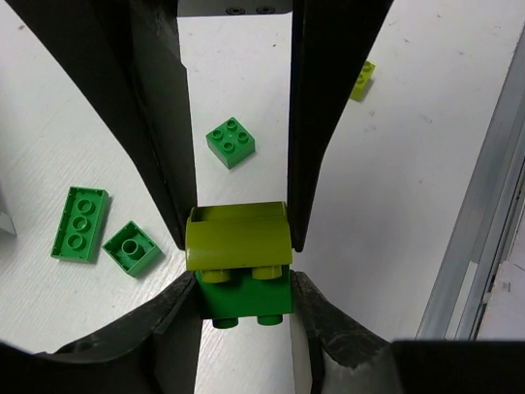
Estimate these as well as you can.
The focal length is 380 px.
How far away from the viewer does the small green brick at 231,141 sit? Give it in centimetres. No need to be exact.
about 34 cm

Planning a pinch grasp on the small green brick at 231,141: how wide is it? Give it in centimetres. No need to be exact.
about 3 cm

